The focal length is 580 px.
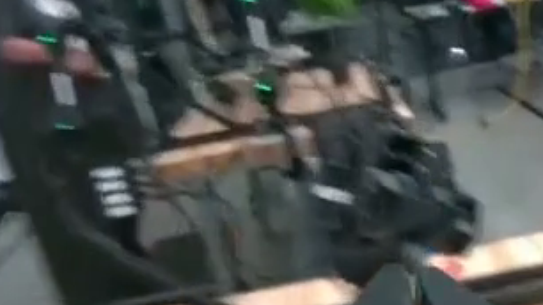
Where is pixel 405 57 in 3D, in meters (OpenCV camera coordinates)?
(1.136, -0.802, 4.803)

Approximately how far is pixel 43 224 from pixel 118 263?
92 millimetres

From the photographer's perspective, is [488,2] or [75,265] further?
[488,2]

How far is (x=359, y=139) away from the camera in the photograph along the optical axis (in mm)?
601

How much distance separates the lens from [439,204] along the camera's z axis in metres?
0.531

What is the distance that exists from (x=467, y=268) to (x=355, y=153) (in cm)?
37.0

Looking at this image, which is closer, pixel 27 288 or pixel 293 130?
pixel 293 130

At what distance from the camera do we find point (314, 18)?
8.065ft

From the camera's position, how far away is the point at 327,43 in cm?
264.5

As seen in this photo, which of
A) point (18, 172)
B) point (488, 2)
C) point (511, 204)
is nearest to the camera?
point (18, 172)

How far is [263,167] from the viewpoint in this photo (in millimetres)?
1768

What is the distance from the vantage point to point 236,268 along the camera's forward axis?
1.956 m

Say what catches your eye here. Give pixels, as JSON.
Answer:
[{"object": "person", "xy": [29, 18]}]

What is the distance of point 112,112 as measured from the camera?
6.685ft

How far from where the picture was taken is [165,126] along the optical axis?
6.799ft

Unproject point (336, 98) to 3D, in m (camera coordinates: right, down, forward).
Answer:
(0.235, -0.191, 2.048)

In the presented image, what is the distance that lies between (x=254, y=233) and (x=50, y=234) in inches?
86.50

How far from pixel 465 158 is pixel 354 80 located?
1.605 m
